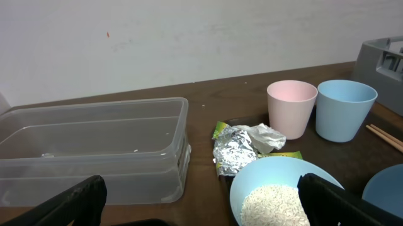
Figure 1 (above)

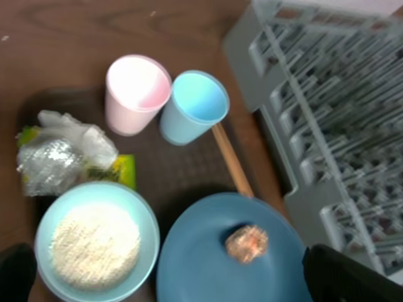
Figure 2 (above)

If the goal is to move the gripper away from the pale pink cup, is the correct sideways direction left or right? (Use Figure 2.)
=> Right.
